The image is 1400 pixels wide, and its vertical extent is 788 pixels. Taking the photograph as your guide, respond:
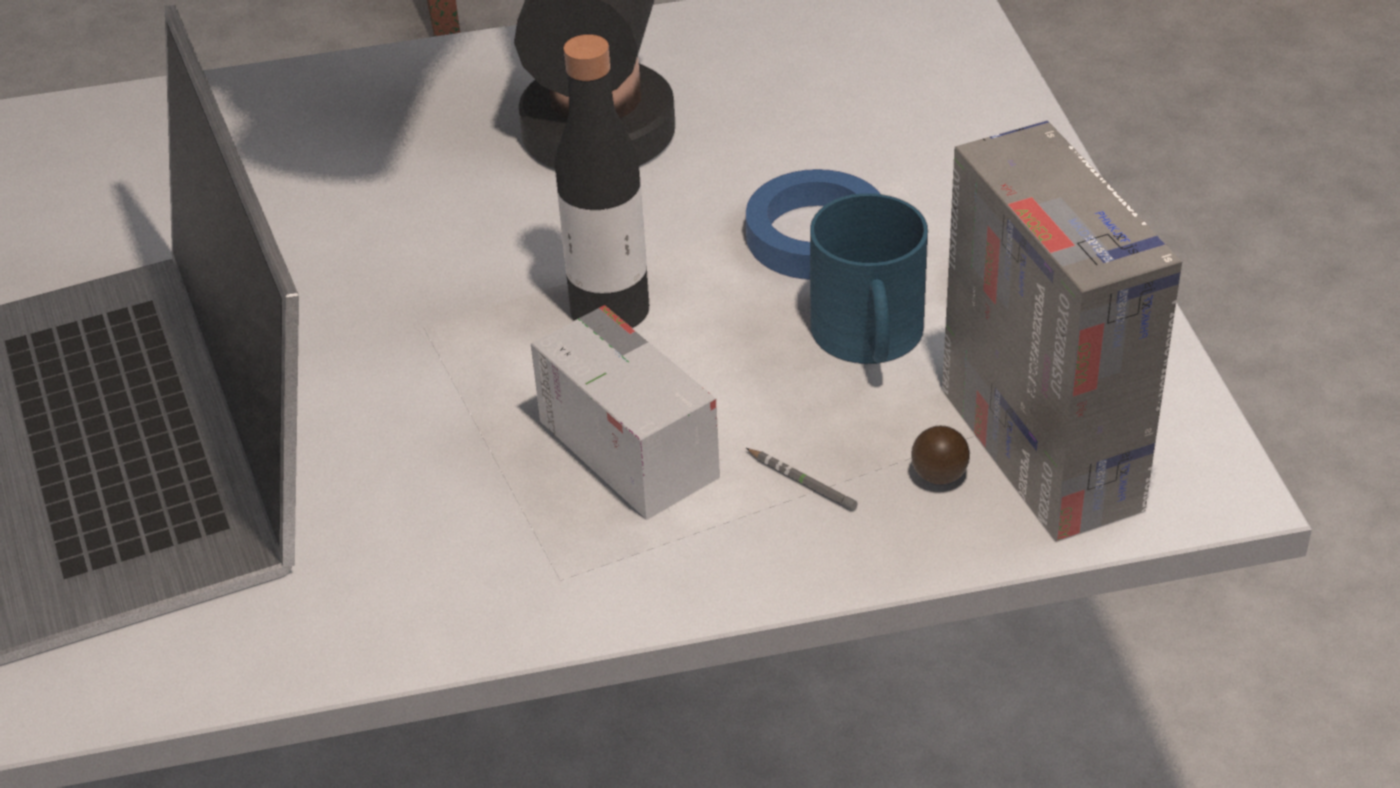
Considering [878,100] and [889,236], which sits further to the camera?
[878,100]

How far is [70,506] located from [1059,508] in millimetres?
664

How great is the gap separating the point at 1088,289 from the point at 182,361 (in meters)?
0.677

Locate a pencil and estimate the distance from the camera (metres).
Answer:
[805,479], 1.410 metres

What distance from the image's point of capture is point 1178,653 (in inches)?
83.38

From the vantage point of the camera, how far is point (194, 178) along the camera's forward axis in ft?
4.800

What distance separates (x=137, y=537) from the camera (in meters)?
1.388

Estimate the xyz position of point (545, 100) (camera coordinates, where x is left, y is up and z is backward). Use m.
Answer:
(0.127, 0.242, -1.710)

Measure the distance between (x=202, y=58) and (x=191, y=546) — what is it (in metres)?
1.783

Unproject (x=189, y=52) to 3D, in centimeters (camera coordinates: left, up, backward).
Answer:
(35.2, 23.5, -143.3)

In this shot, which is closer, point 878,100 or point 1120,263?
point 1120,263

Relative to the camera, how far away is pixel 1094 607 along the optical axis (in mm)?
2168

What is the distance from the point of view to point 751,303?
1.561 meters

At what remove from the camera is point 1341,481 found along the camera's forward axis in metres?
2.289

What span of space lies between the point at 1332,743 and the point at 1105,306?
956mm

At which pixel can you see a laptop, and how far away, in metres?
(153, 409), 1.481 metres

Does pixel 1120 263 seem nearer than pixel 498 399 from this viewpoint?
Yes

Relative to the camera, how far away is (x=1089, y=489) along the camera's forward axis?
134.5 centimetres

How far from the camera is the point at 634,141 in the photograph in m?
1.673
